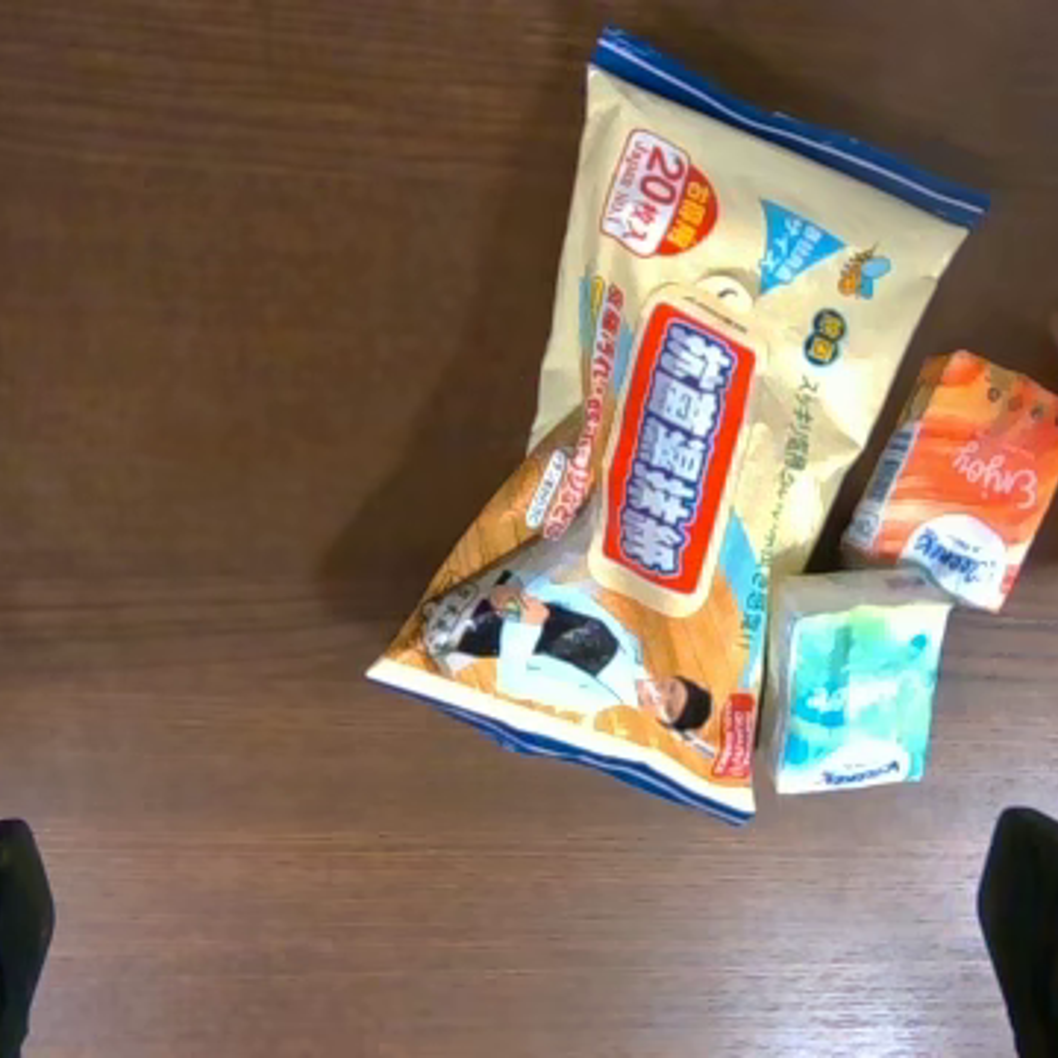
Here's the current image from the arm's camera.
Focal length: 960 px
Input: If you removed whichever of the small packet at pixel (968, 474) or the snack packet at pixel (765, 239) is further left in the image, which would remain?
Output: The small packet
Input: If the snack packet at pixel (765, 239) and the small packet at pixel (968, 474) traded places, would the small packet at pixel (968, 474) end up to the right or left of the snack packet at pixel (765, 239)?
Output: Left
